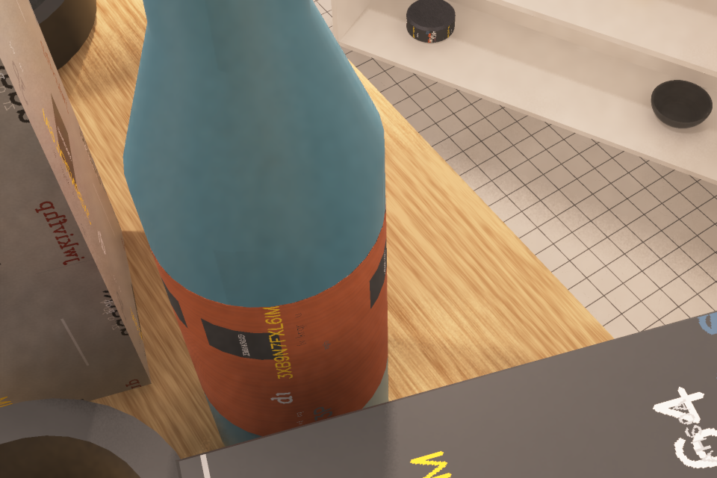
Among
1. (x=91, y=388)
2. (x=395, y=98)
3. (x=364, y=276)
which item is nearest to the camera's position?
(x=364, y=276)

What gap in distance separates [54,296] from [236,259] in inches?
3.95

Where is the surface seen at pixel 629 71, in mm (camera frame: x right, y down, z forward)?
(456, -283, 1606)

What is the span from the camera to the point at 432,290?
0.36 meters

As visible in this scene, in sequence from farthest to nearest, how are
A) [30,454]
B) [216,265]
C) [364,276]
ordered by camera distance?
[30,454] > [364,276] > [216,265]

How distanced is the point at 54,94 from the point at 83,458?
0.11m

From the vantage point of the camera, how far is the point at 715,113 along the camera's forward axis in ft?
5.07

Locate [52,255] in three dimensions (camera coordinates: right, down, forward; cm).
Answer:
(-8.5, 0.4, 26.6)

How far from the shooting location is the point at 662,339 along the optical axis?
23.6 centimetres

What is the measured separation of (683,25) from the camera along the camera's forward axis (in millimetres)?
1369

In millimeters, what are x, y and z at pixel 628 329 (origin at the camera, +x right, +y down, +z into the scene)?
(377, 127, 1332)

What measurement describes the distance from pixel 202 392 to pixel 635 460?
0.546 ft

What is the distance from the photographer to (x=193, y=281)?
0.714ft

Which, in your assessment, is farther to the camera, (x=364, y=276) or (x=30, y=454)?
(x=30, y=454)

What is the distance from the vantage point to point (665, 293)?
136.3 centimetres

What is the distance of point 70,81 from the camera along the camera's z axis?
42.6 centimetres

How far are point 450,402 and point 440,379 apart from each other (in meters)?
0.11

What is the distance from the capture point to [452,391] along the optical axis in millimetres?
230

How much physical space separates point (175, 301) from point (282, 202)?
57 mm

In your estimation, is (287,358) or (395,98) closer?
(287,358)

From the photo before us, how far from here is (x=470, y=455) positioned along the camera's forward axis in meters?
0.22

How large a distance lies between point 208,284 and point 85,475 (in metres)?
0.12
